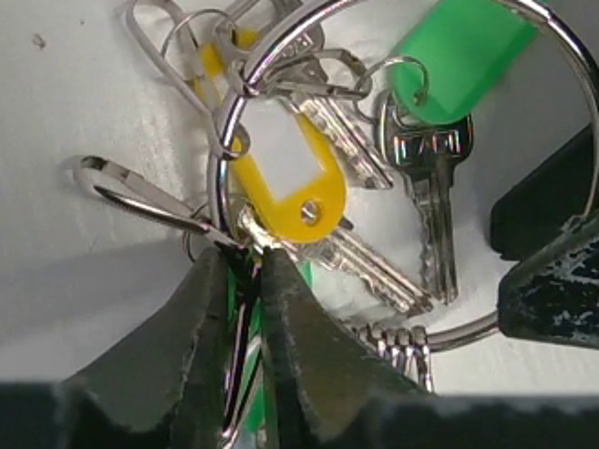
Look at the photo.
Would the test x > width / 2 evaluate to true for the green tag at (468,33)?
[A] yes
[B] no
[A] yes
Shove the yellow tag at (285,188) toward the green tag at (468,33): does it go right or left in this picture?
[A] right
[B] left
[A] right
